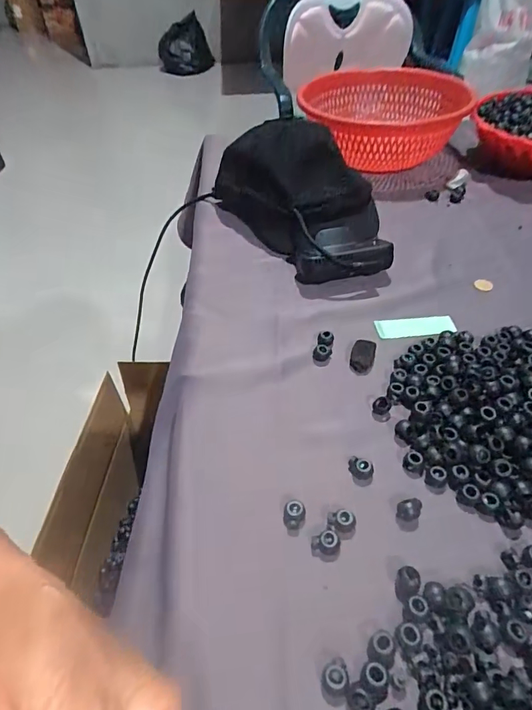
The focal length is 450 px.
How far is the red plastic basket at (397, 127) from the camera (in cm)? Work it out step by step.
Edges: (300, 109), (476, 99)
Real size ≈ 28.5 cm
Size in pixels = √((476 − 300)² + (109 − 99)²) = 176 px
Distance = focal length × real size / size in pixels = 450 × 28.5 / 176 = 72.9 cm
